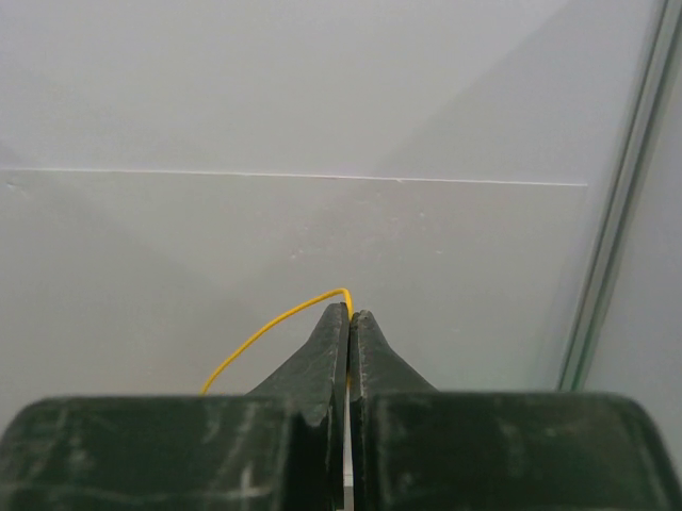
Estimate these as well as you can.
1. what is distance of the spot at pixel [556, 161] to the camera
Depth: 61.6 cm.
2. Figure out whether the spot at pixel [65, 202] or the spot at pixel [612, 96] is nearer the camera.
That's the spot at pixel [612, 96].
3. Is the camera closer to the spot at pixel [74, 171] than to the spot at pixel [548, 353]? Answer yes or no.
yes
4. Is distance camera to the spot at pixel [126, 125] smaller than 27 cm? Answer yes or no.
no
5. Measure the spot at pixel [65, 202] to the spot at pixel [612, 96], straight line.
I'd say 75.7 cm.
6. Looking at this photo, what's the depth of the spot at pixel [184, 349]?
Around 76.9 cm.
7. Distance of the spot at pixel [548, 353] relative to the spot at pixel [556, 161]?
Straight line: 32.6 cm.
